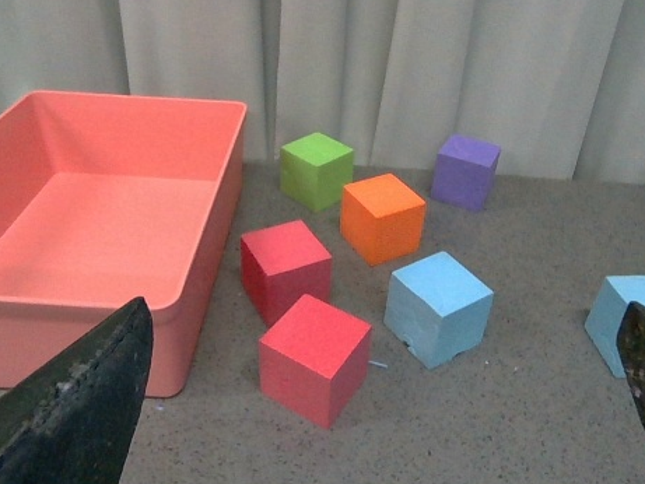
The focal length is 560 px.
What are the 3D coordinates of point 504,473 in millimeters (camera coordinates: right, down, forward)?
(123, 156, 381)

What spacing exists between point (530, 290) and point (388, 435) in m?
0.226

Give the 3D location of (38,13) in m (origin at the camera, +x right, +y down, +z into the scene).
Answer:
(-0.318, -0.256, 0.613)

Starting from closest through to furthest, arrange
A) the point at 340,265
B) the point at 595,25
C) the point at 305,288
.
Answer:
the point at 305,288 → the point at 340,265 → the point at 595,25

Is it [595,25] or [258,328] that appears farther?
[595,25]

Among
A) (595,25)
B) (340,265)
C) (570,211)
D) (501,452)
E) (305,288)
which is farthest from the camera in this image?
(570,211)

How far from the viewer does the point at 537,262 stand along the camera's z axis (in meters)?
0.575

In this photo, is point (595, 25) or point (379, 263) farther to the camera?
point (595, 25)

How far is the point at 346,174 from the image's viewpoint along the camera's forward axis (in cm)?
63.7

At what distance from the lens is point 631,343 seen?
9.6 centimetres

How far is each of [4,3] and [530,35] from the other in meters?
0.607

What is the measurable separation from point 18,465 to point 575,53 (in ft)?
2.246

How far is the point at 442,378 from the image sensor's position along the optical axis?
0.445 m

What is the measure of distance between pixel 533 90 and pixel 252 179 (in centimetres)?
35.3

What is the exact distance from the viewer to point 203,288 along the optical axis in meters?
0.451

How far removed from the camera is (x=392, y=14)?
2.032 feet

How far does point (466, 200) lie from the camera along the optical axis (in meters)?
0.644

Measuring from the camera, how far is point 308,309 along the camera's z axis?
41.5cm

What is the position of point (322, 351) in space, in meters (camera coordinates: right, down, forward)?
(0.000, 0.074, 0.384)

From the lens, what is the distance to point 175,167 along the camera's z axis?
2.147 feet

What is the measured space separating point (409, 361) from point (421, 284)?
0.214 ft

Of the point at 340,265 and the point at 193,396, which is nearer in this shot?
the point at 193,396

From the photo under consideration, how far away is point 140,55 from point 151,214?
200 mm
